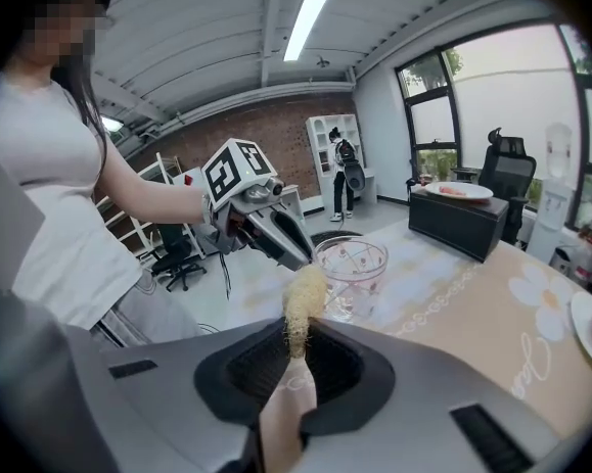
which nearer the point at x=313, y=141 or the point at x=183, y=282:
The point at x=183, y=282.
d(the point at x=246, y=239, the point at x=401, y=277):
26 cm.
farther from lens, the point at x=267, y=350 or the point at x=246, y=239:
The point at x=246, y=239.
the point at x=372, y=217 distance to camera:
246 cm.
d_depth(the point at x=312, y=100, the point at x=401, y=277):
237 cm.
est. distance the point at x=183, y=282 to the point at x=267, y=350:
242 cm.
